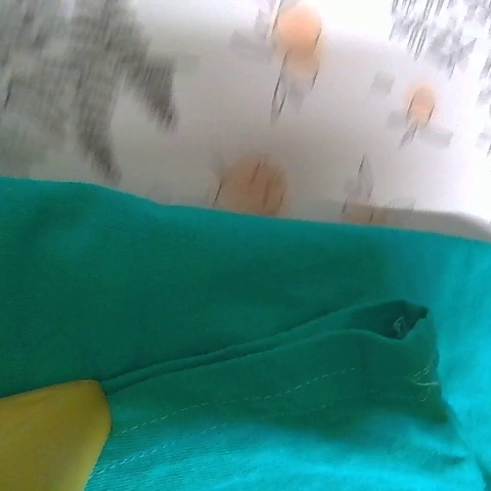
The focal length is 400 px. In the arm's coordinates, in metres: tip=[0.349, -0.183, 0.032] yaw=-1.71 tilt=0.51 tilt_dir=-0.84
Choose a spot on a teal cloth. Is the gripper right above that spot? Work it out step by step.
Teal cloth: pixel (267, 353)
Where the gripper would land: (290, 383)
Offset right in the picture ≈ -0.005 m
Offset up in the picture ≈ 0.008 m
Picture right, in the arm's axes = (cos(yaw), sin(yaw)) = (cos(-1.71), sin(-1.71)) = (-0.139, -0.990)
Picture up, in the arm's axes = (-sin(yaw), cos(yaw)) = (0.990, -0.139)
Move = offset right × picture right + offset up × picture up = -0.005 × (-0.139, -0.990) + 0.008 × (0.990, -0.139) = (0.009, 0.004) m
New position = tip + move = (0.349, -0.183) + (0.009, 0.004) = (0.358, -0.179) m
Distance to move = √(0.009² + 0.004²) = 0.010 m
Lined up (within 0.02 m)? 0.010 < 0.02, so yes
